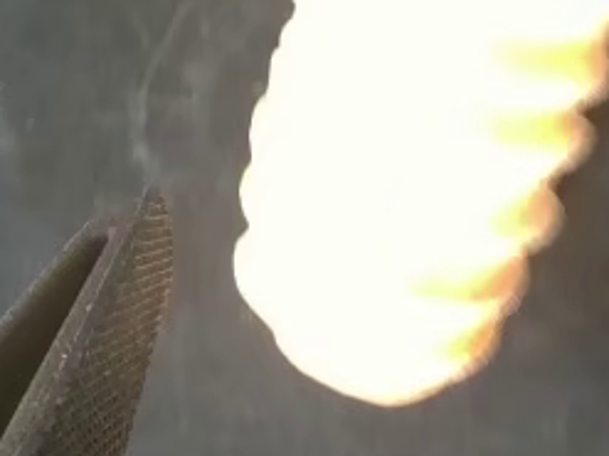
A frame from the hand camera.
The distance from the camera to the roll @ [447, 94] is 0.141 m.
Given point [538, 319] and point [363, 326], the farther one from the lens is point [538, 319].
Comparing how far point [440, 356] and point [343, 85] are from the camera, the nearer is point [343, 85].
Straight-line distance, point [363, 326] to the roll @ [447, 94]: 0.057 m.
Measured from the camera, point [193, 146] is 0.198 m away.
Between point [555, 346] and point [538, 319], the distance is 0.010 m.
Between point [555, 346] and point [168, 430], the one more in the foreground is point [555, 346].
